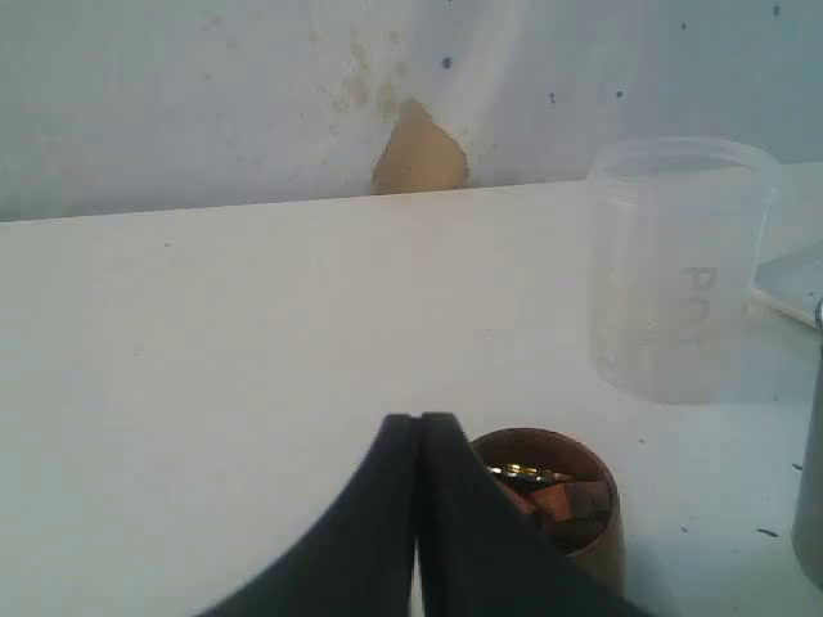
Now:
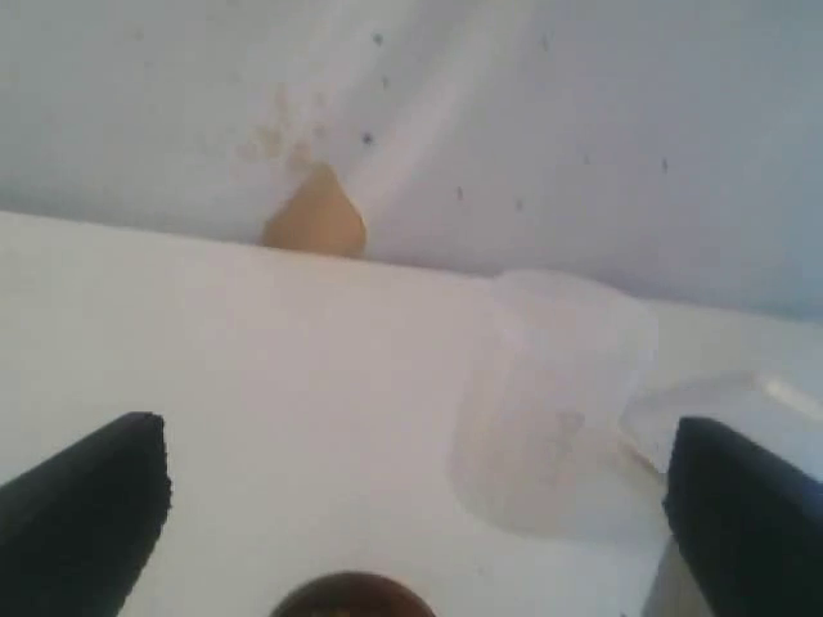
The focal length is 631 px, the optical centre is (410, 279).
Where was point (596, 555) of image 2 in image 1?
[755, 407]
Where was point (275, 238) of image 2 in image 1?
[384, 184]
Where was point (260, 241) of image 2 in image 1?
[371, 190]
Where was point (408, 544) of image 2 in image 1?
[561, 421]
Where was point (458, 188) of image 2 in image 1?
[548, 91]
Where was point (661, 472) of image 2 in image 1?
[814, 324]
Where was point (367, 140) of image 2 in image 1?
[447, 65]
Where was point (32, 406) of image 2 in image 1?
[212, 359]
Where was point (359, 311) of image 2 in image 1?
[473, 233]
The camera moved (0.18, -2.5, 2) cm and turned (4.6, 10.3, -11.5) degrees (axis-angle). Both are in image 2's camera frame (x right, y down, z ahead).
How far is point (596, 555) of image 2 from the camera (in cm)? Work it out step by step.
Same point in image 1: (755, 407)
Lens distortion: small
Without the rotation = (755, 407) rotated by (-4.6, -10.3, 11.5) degrees = (591, 502)
Parallax in y = 502 − 555 = -53 px
Pixels from centre = 502 − 279 = 223 px
Depth = (focal length × move down − pixels from centre × move ahead) / parallax = (631 × (-2.5) − 223 × 2) / (-53) = (-1577.5 − 446) / (-53) = -2023.5 / (-53) = 38.2 cm
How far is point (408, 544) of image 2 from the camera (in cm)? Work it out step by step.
Same point in image 1: (561, 421)
Lens distortion: small
Without the rotation = (561, 421) rotated by (-4.6, -10.3, 11.5) degrees = (411, 488)
Parallax in y = 488 − 544 = -56 px
Pixels from centre = 488 − 279 = 209 px
Depth = (focal length × move down − pixels from centre × move ahead) / parallax = (631 × (-2.5) − 209 × 2) / (-56) = (-1577.5 − 418) / (-56) = -1995.5 / (-56) = 35.6 cm
